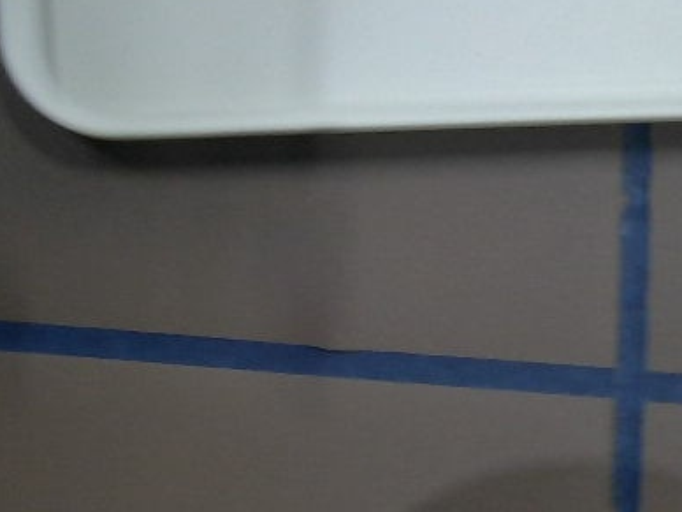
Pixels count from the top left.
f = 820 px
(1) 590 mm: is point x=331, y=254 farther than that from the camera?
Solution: no
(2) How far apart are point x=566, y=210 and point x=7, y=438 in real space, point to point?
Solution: I'd say 197 mm.
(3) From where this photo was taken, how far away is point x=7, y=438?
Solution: 259 mm, roughly.
